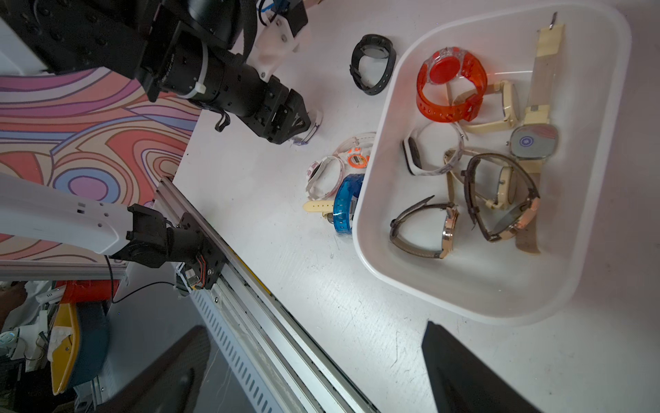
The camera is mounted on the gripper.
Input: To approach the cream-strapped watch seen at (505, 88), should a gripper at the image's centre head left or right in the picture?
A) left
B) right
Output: B) right
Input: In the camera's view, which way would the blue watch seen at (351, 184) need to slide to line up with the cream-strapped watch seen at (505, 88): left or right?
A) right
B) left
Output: A) right
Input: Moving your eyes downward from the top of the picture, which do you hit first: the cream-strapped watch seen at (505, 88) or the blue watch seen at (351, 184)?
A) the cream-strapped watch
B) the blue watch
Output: A) the cream-strapped watch
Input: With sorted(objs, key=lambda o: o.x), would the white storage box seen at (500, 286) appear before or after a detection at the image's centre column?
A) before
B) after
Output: B) after
